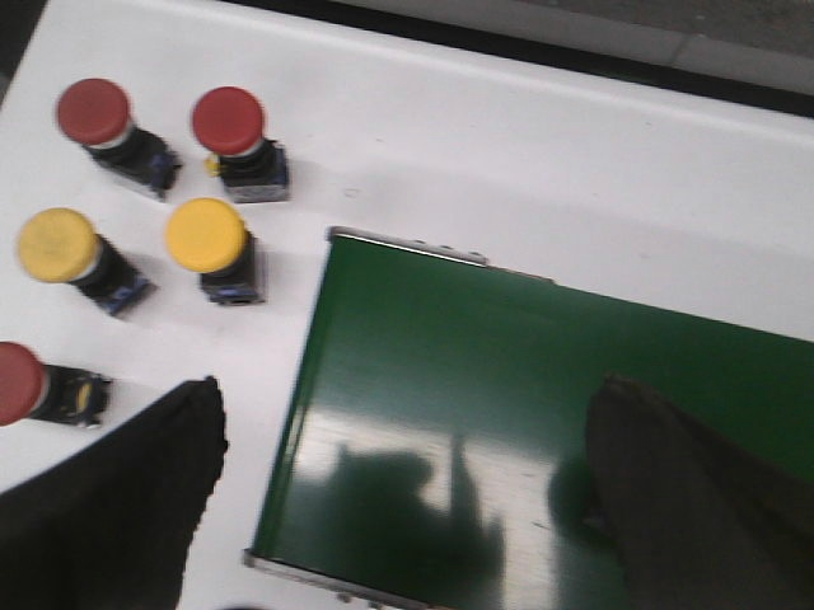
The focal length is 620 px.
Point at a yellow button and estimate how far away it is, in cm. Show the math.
Position in the image: (205, 235)
Opposite edges: (165, 235), (246, 235)
Span in pixels = 246 - 165 = 81 px
Actual span: about 3.8 cm
Depth = focal length * actual span / span in pixels = 620 * 3.8 / 81 = 29.1 cm
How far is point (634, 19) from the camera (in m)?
0.35
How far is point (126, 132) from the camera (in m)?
0.32
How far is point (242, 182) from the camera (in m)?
0.35
